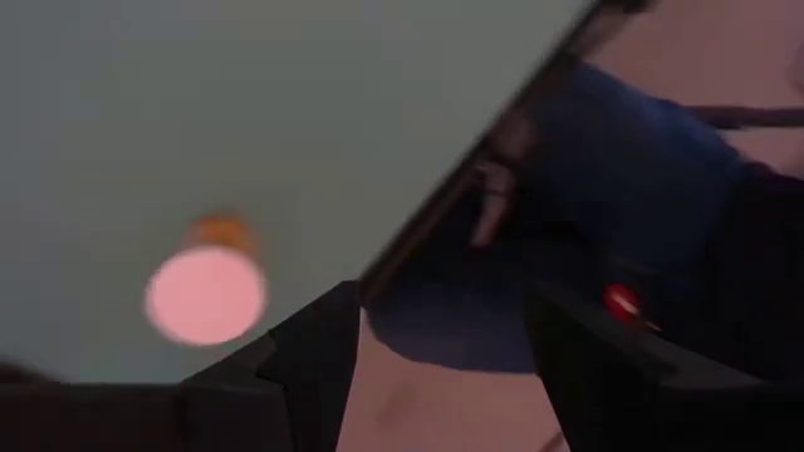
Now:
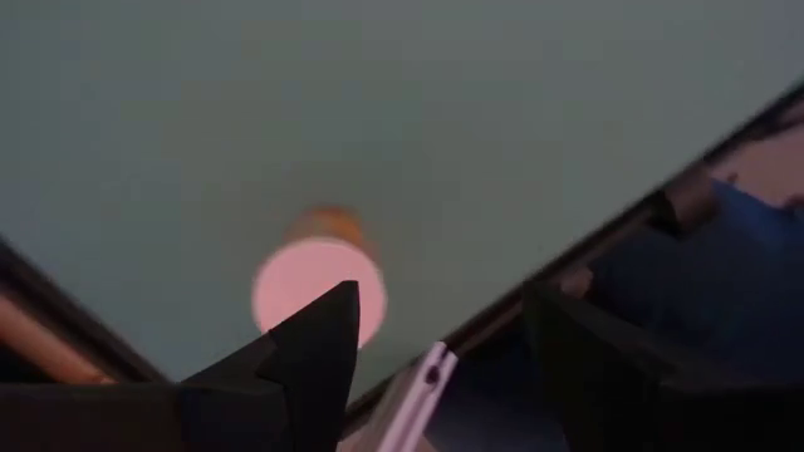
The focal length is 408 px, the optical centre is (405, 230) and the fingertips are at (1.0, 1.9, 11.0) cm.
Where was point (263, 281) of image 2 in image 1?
[159, 296]
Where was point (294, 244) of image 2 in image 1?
[182, 254]
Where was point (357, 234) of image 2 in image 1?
[243, 235]
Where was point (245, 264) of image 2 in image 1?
[135, 275]
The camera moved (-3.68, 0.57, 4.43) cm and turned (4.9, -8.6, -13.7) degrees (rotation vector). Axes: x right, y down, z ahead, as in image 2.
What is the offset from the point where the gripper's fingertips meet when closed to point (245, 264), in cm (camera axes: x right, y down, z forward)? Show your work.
In image 1: (135, 275)
Lens distortion: too large to triangulate
Depth by eye ≈ 21.2 cm
Right of the camera = (x - centre x) * depth / focal length = (245 - 405) * 21.2 / 408 = -8.3 cm
Down from the camera = (y - centre y) * depth / focal length = (264 - 230) * 21.2 / 408 = 1.8 cm
Offset = (right, down, depth) - fingertips = (-8.3, 1.8, 21.2) - (1.0, 1.9, 11.0) = (-9.3, -0.1, 10.2) cm
Between the fingers? no
